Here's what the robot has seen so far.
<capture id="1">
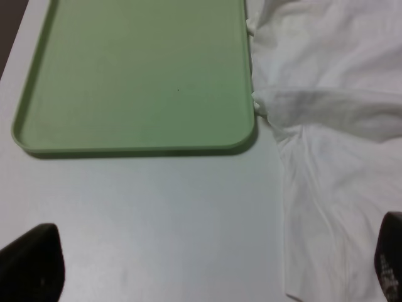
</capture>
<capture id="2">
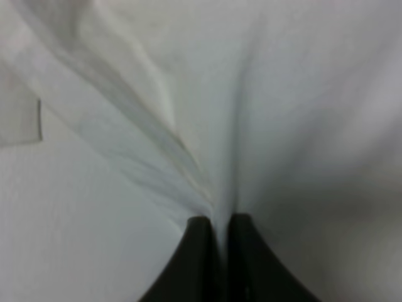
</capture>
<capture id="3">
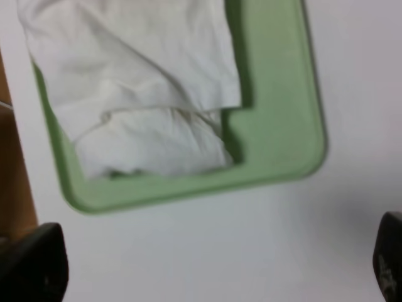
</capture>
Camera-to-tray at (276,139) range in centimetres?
Its depth is about 34.2 cm.
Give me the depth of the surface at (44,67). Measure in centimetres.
It's roughly 33.4 cm from the lens.
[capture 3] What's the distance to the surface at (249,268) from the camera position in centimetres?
It's roughly 36.3 cm from the lens.
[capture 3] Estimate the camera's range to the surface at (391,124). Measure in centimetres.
Close to 32.5 cm.
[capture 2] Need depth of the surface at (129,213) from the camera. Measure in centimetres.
I'd estimate 14.1 cm.
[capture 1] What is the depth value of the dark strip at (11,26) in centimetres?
Close to 50.1 cm.
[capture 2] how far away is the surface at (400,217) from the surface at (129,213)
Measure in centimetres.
I get 9.6 cm.
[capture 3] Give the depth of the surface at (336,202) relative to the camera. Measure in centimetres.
It's about 34.1 cm away.
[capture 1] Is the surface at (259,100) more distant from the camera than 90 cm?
nope
